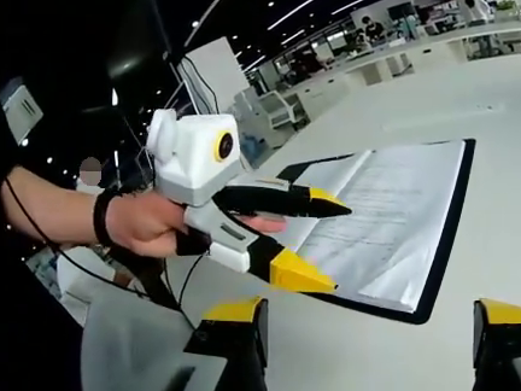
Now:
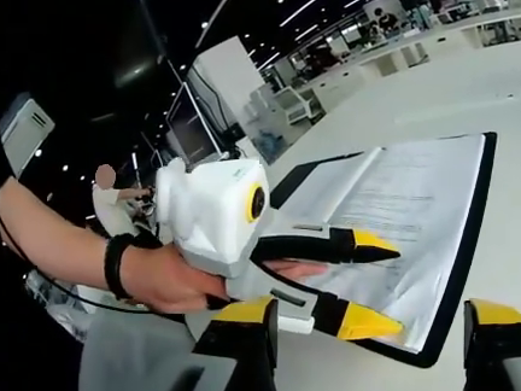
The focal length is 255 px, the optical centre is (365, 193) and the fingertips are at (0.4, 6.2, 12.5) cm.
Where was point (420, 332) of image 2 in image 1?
[412, 295]
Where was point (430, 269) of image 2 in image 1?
[419, 246]
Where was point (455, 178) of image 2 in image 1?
[438, 176]
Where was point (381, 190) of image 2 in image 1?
[374, 185]
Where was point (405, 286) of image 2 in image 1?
[398, 258]
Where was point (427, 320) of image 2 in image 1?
[418, 286]
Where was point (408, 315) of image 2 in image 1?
[401, 280]
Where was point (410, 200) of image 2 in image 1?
[400, 194]
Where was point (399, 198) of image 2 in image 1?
[390, 192]
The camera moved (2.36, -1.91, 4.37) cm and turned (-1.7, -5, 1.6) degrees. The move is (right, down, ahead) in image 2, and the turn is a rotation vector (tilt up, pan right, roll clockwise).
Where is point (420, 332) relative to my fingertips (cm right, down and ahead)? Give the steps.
Match in image 1: (412, 295)
Lens distortion: too large to triangulate
Depth ≈ 16.7 cm
Right of the camera ≈ 4.1 cm
Down from the camera ≈ 10.3 cm
Offset = (right, down, depth) - fingertips = (4.1, 10.3, 16.7) - (0.4, 6.2, 12.5) = (3.7, 4.1, 4.2) cm
Between the fingers? no
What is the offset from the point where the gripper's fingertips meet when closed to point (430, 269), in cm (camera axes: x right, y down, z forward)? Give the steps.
Match in image 1: (419, 246)
Lens distortion: too large to triangulate
Depth ≈ 20.3 cm
Right of the camera ≈ 5.5 cm
Down from the camera ≈ 6.4 cm
Offset = (right, down, depth) - fingertips = (5.5, 6.4, 20.3) - (0.4, 6.2, 12.5) = (5.1, 0.2, 7.8) cm
Between the fingers? no
